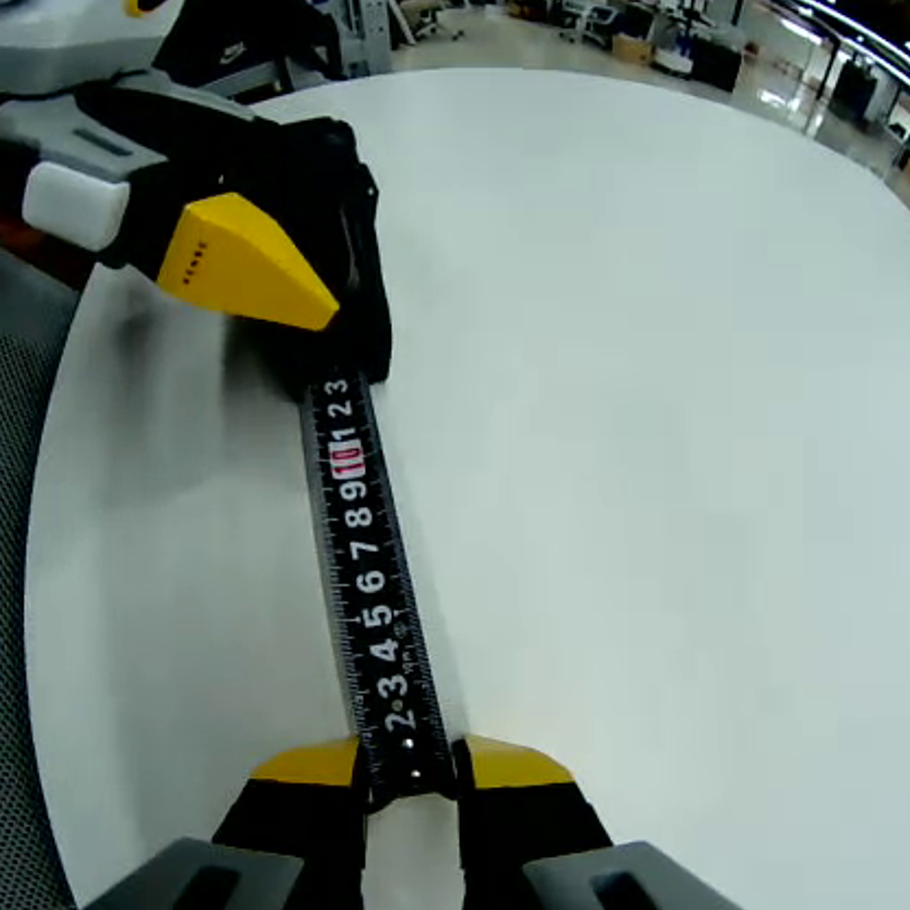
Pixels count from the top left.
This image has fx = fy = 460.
Side to side, the width of the tape measure at (379,644) is about 2.3 cm.
